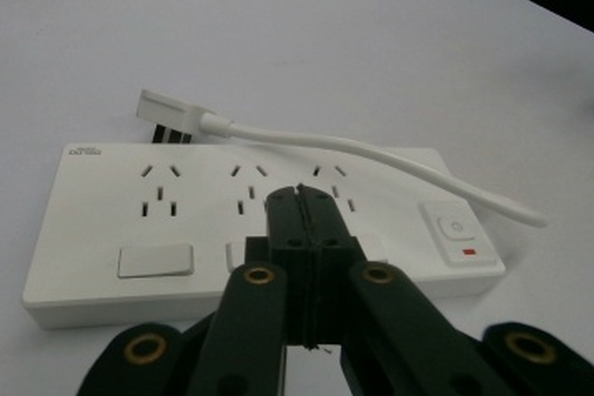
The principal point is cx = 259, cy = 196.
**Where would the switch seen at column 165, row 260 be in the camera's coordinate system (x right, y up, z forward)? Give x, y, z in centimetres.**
[-3.9, -2.6, 14.9]

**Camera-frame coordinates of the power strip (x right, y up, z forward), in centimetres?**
[-4.8, -0.6, 16.5]

